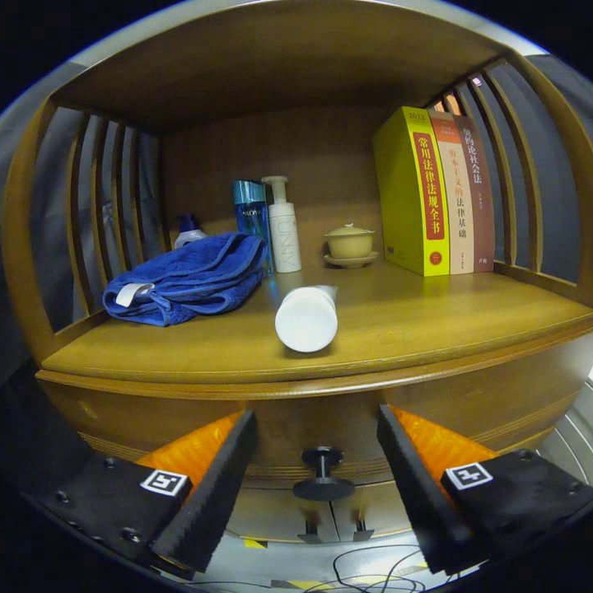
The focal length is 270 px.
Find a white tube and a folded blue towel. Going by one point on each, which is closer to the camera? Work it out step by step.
White tube: at (308, 317), depth ~ 15.4 cm
Folded blue towel: at (189, 280), depth ~ 23.5 cm
Depths: 15.4 < 23.5
Answer: white tube
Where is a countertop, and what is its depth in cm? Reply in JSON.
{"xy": [441, 321], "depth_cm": 18.5}
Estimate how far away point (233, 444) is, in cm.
10.3
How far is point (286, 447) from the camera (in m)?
0.146
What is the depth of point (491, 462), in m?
0.064
